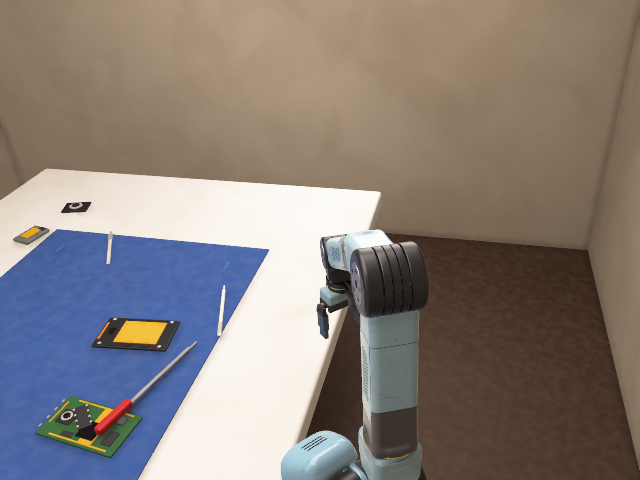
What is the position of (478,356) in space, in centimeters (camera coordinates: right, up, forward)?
(77.8, -57.2, 298.2)

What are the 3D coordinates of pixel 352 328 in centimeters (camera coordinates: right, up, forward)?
(17.2, -46.7, 320.5)

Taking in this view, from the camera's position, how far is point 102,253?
251.8 centimetres

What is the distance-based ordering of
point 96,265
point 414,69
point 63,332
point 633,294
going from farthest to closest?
point 414,69
point 633,294
point 96,265
point 63,332

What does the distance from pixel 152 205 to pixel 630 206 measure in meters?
2.260

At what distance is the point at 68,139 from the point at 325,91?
190.3 centimetres

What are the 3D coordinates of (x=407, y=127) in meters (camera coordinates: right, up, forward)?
(0.519, 0.667, 3.601)

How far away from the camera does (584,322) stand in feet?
10.375

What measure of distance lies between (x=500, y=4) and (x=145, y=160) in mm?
2463

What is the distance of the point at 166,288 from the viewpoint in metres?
2.285

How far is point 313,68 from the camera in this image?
11.648 ft

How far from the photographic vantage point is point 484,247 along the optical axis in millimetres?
3813

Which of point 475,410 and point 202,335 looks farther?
point 475,410

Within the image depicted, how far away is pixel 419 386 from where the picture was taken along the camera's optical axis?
2.830 m

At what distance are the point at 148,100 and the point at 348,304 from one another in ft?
9.691

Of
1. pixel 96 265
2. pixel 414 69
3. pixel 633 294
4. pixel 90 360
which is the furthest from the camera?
pixel 414 69

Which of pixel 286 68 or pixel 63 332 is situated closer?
pixel 63 332

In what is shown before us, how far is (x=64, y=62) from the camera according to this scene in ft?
12.876

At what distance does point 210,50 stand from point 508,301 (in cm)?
226.7

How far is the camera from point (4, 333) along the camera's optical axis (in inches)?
82.69

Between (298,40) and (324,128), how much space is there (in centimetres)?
54.3

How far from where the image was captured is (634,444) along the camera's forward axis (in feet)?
8.157

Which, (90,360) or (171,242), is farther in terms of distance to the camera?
(171,242)
